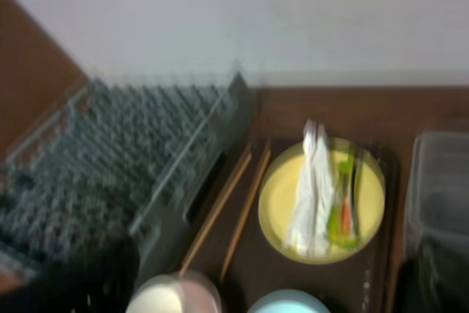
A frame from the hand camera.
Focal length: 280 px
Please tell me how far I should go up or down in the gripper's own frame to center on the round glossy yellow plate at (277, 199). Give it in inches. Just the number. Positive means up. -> -7.2
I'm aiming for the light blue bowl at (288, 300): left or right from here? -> right
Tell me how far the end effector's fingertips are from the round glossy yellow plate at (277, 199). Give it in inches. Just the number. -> 14.2
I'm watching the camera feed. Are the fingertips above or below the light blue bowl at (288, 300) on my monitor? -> Above
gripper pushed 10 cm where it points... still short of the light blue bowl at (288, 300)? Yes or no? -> Yes
